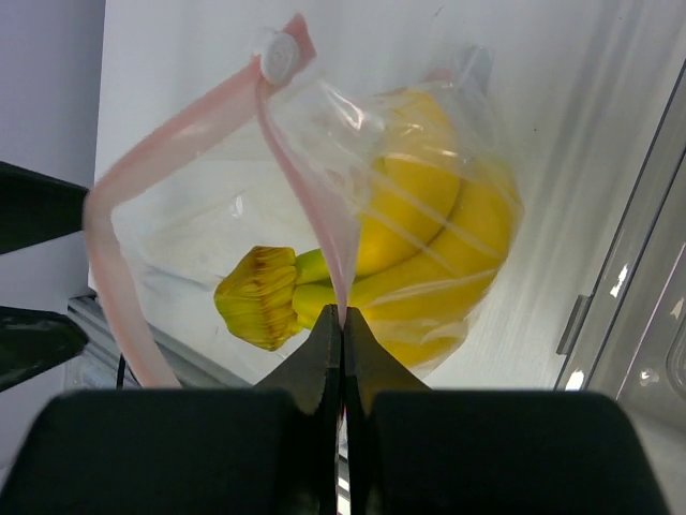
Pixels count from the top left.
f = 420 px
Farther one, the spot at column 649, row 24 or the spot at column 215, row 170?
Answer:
spot at column 215, row 170
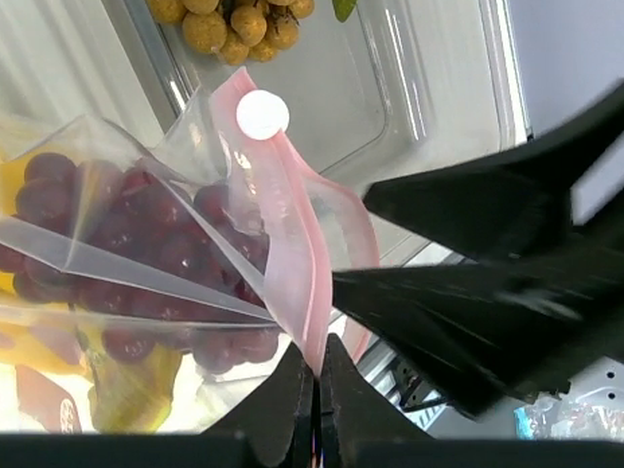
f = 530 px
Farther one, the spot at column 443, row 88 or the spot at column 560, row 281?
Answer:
spot at column 443, row 88
